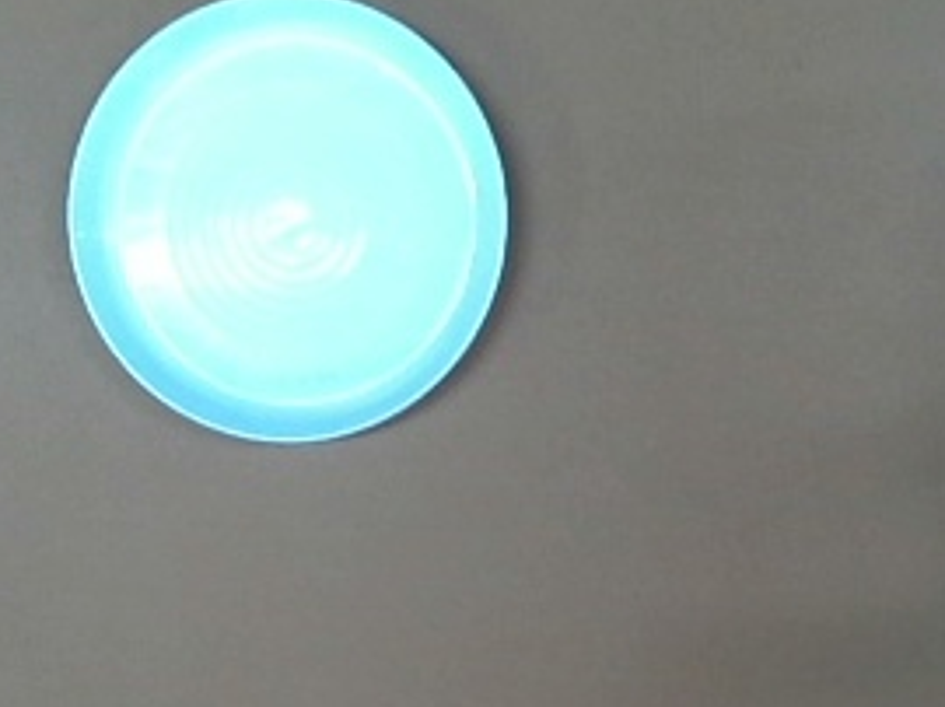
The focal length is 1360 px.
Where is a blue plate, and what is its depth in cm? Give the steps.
Pixel: (288, 215)
Endpoints: (71, 215), (505, 215)
Apparent span = 505 − 71 = 434 px
Physical span ≈ 18.4 cm
Depth = focal length × physical span ÷ apparent span = 1360 × 18.4 ÷ 434 = 57.7 cm
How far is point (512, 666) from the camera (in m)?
0.601
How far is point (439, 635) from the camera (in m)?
0.602
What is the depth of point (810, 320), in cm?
57.5
